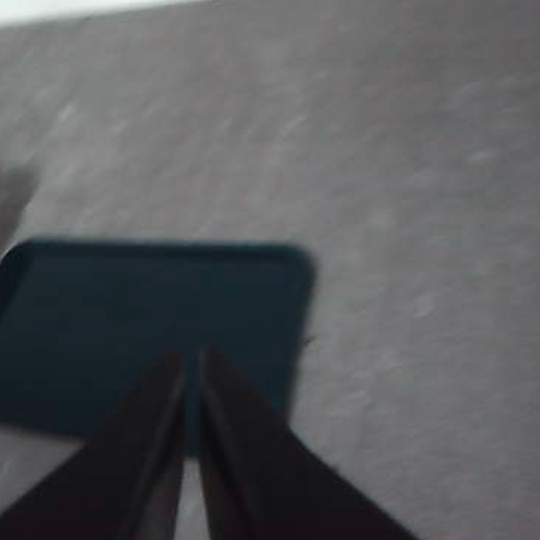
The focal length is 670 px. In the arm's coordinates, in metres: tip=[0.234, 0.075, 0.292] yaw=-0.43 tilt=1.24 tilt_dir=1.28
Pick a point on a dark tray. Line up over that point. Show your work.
Dark tray: pixel (134, 331)
Going straight down, the gripper lands: below the image
Gap right in the image ≈ -0.137 m
Gap up in the image ≈ 0.229 m
Image right, in the arm's axes = (cos(yaw), sin(yaw)) = (cos(-0.43), sin(-0.43)) = (0.909, -0.417)
Image up, in the arm's axes = (-sin(yaw), cos(yaw)) = (0.417, 0.909)
Move = gap right * image right + gap up * image up = -0.137 * (0.909, -0.417) + 0.229 * (0.417, 0.909) = (-0.029, 0.265) m
Goal = tip + move = (0.234, 0.075) + (-0.029, 0.265) = (0.205, 0.340) m
Distance to move = sqrt((-0.029)^2 + 0.265^2) = 0.267 m
Lined up already (within 0.02 m)? 0.267 >= 0.02, so no
